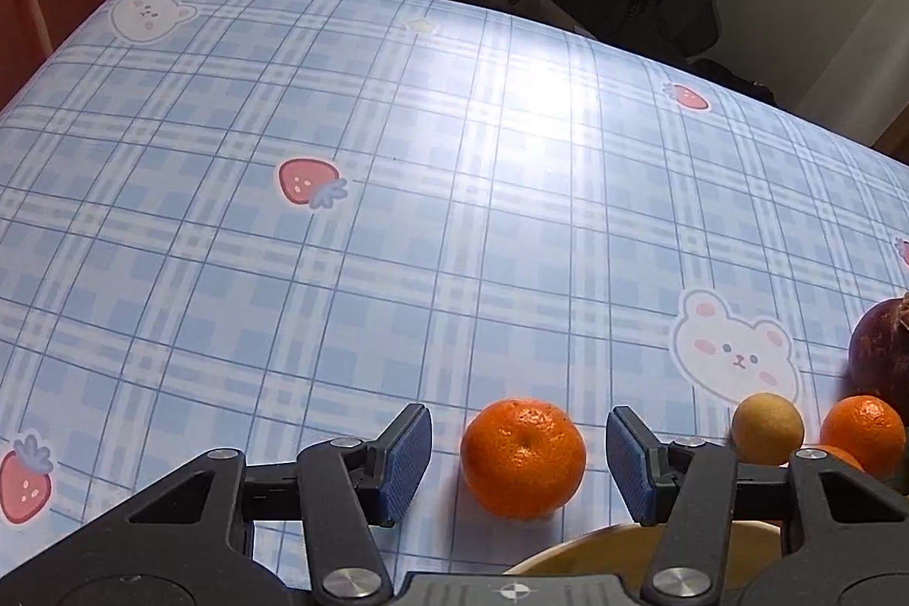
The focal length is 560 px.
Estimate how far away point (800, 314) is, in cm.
23.8
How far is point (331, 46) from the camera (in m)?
0.25
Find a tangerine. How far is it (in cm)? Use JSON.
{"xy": [523, 469], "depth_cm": 14.3}
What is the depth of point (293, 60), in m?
0.23
